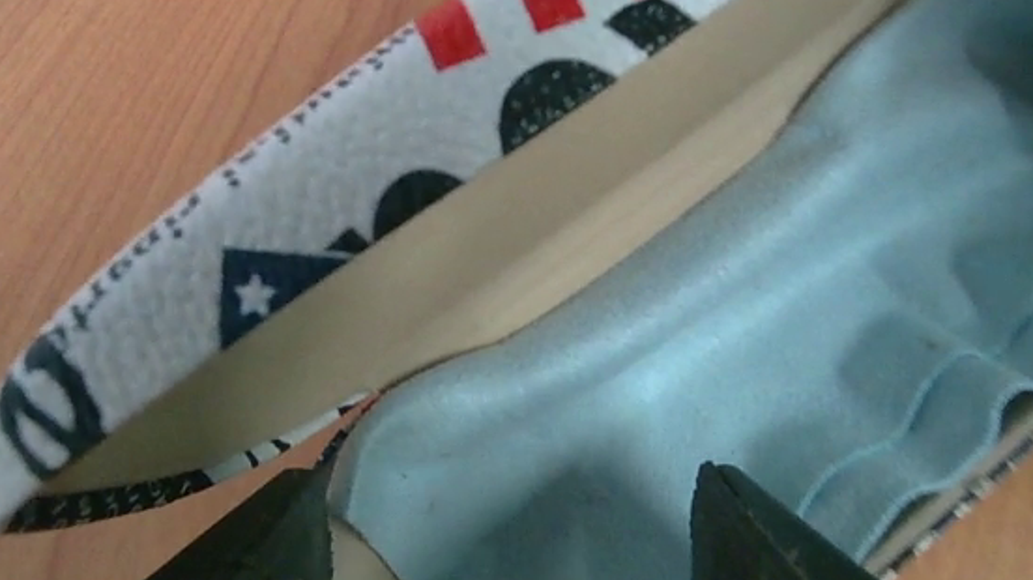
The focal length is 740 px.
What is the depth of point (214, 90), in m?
0.156
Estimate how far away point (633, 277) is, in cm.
11.3
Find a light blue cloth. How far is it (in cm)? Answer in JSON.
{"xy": [829, 333], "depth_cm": 10.8}
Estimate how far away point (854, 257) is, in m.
0.111
